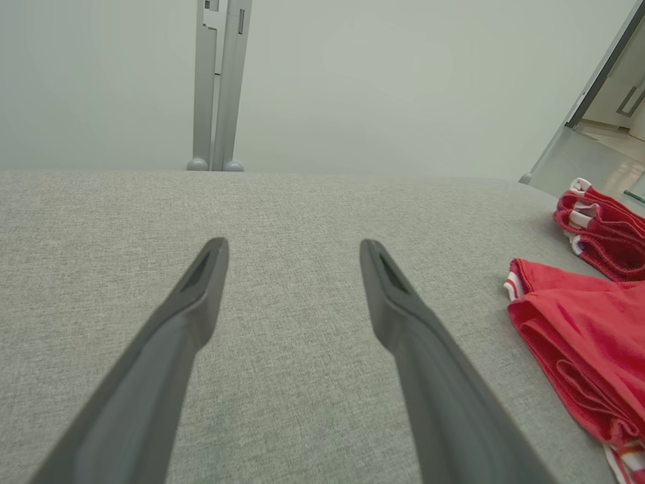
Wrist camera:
I'd like the distance from the camera to the point at (x=220, y=386). Roughly is fine.
Answer:
0.15 m
Give me the depth of the point at (x=14, y=54). Roughly is fine.
Answer:
0.40 m
Tell me how far it is between the point at (x=14, y=54) and the point at (x=213, y=191). Roughly is fine.
Answer:
0.42 m
Give me the range from the camera to the point at (x=531, y=109). Roughly is fine.
Answer:
0.91 m
How far into the scene is the point at (x=100, y=90), counting from the camera? Roughly is fine.
Answer:
0.47 m
